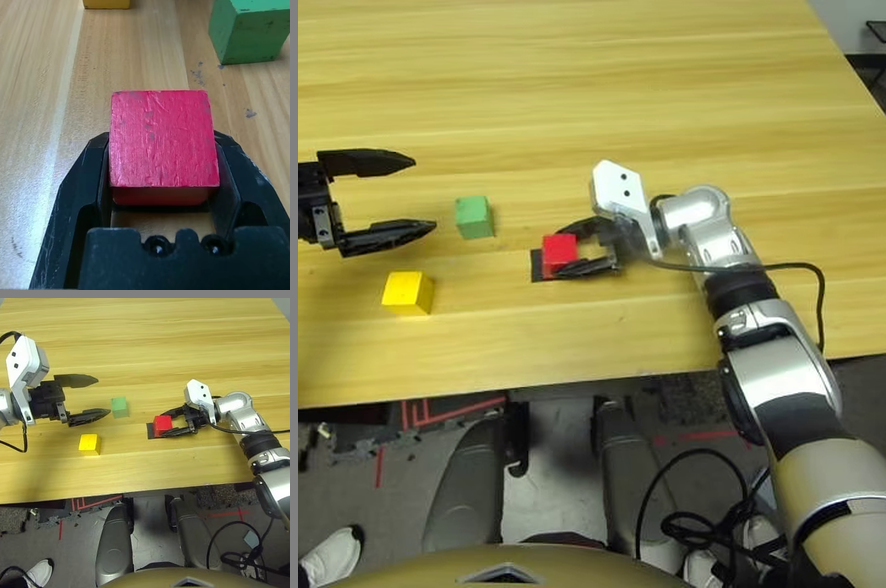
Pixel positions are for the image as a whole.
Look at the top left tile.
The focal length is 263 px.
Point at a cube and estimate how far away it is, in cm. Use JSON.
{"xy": [161, 145], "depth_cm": 10.6}
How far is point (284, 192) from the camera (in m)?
0.132
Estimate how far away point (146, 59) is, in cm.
18.9
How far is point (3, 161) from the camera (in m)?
0.145
